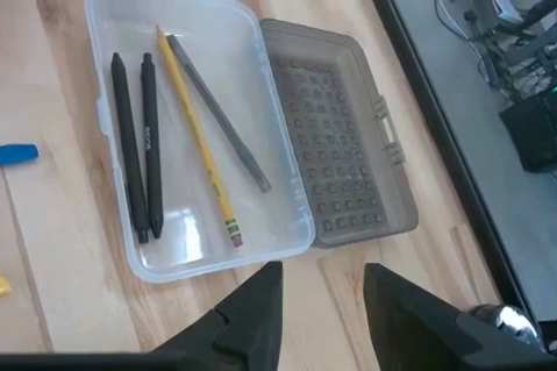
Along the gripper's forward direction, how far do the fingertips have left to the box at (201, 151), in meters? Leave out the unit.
0.194
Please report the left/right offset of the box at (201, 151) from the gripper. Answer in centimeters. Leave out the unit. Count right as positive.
-7.9
